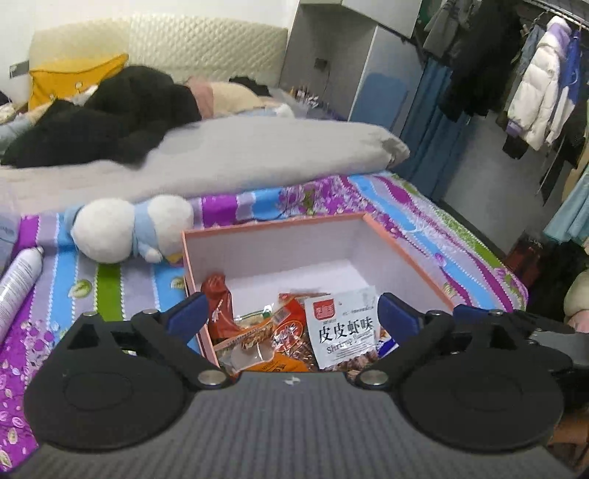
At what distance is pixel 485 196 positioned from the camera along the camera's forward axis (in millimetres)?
1881

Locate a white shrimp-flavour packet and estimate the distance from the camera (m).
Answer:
(344, 328), 0.365 m

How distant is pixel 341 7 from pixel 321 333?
185.9 centimetres

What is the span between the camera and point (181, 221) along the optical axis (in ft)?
1.395

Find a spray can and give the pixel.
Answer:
(18,284)

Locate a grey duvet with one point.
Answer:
[221,158]

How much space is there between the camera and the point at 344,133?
981mm

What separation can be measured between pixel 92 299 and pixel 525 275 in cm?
198.5

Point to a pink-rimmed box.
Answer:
[280, 236]

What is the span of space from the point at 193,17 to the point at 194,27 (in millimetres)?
71

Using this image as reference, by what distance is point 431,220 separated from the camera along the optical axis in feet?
2.671

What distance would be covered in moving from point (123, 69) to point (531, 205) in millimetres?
2540

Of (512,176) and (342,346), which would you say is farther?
(512,176)

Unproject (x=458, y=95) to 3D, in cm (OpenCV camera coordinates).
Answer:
(86.9, -72.4, 114.7)

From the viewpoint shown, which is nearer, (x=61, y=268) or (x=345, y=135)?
(x=61, y=268)

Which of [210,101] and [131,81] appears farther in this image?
[210,101]

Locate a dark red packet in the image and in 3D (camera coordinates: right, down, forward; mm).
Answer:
[219,306], at (-106, 106, 371)

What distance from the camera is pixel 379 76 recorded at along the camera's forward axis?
1.595 m

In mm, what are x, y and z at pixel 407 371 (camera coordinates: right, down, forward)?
(31, 38, 63)

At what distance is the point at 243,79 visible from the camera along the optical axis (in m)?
1.394

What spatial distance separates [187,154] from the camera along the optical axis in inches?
26.78

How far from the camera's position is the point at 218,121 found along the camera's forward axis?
0.869m
